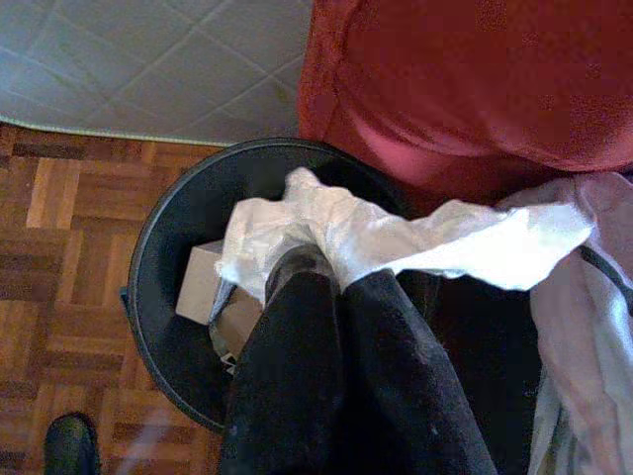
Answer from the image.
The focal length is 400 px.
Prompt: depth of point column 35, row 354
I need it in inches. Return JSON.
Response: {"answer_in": 24.2}

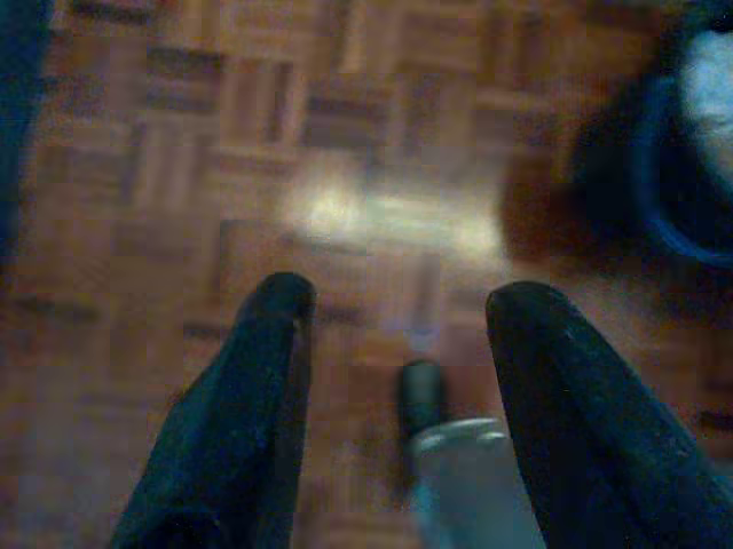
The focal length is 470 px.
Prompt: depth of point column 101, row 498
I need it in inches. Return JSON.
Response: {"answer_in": 24.5}

